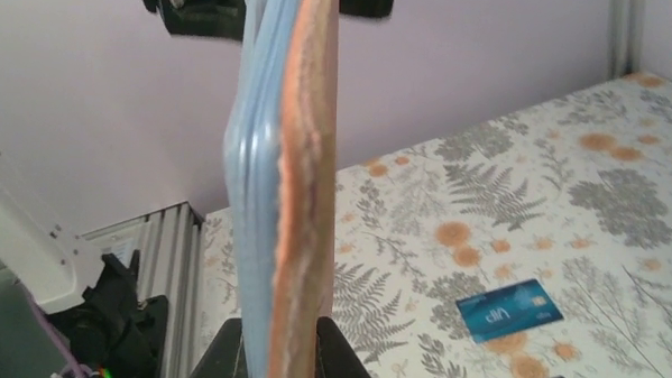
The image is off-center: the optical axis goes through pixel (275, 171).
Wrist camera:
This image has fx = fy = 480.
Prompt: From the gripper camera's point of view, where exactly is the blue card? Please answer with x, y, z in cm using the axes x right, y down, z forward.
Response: [23.6, 13.6, 47.6]

